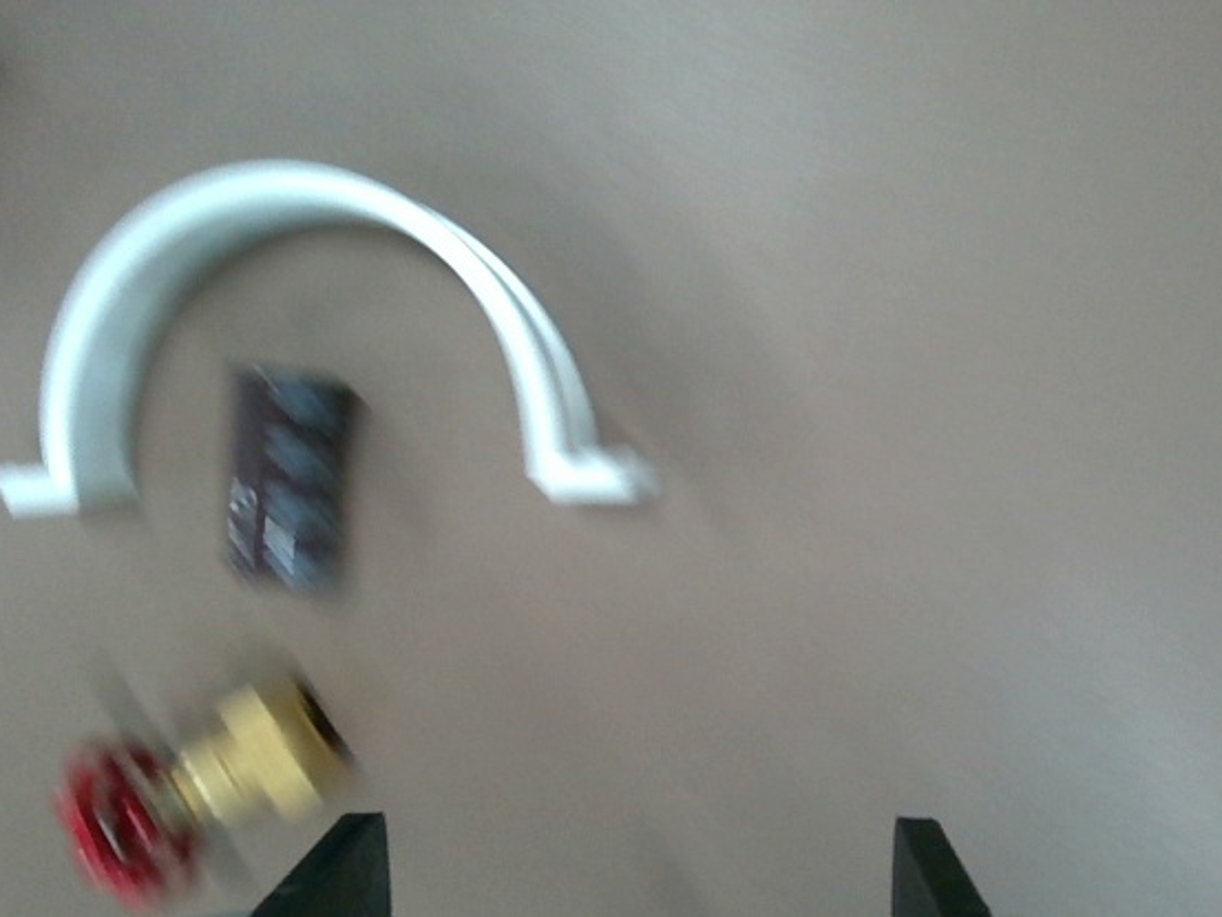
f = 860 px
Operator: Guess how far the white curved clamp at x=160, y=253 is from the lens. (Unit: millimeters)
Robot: 247 millimeters
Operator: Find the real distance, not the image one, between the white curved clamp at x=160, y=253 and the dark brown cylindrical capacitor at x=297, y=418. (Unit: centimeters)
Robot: 6.4 centimeters
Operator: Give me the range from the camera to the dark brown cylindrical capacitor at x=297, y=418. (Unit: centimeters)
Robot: 24.5 centimeters
